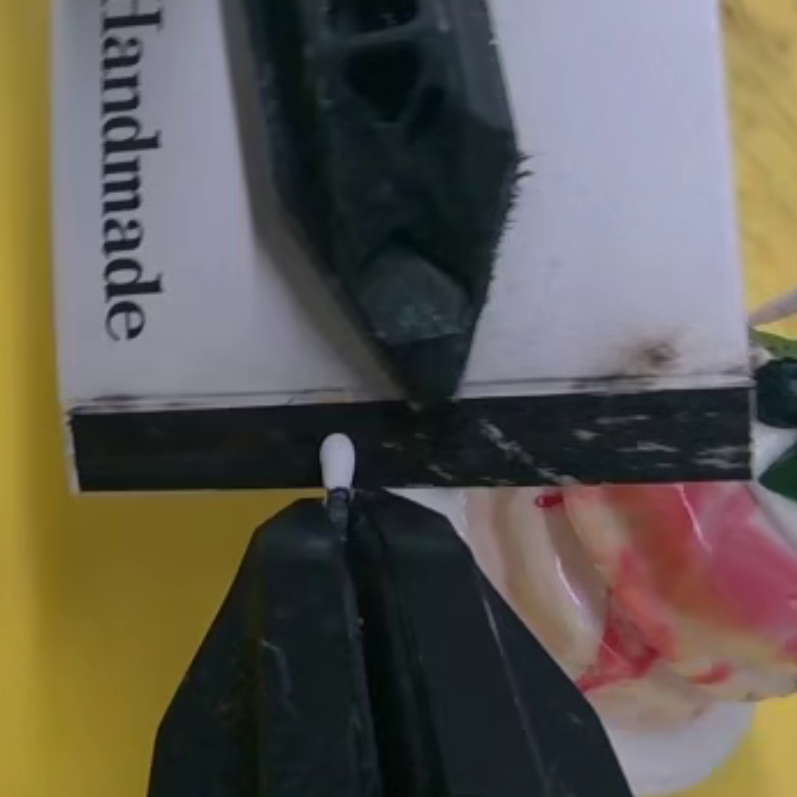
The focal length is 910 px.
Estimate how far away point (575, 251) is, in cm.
10.3
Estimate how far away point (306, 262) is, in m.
0.109
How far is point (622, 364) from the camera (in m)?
0.102
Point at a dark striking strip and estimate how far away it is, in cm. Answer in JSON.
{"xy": [640, 434], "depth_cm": 10.4}
